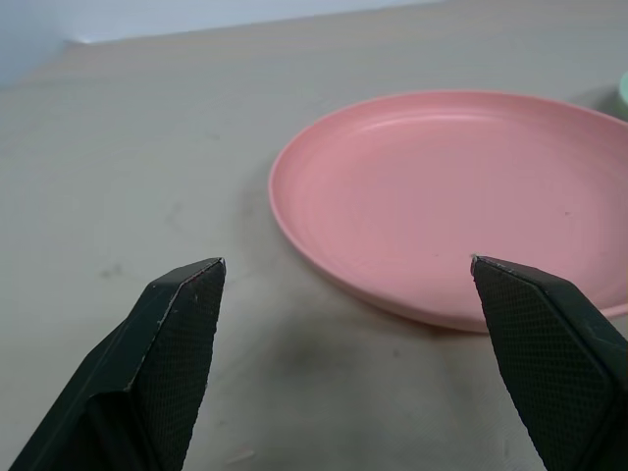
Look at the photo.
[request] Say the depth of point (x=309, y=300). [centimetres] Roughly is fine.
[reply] 16 centimetres.
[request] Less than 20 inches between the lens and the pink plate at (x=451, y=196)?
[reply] Yes.
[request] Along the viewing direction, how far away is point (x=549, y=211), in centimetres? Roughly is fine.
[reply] 19 centimetres.
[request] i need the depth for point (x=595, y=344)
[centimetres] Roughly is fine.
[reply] 6 centimetres.
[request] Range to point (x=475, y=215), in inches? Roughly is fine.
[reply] 8 inches.
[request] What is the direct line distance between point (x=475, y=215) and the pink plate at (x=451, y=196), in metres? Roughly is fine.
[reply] 0.02 metres.
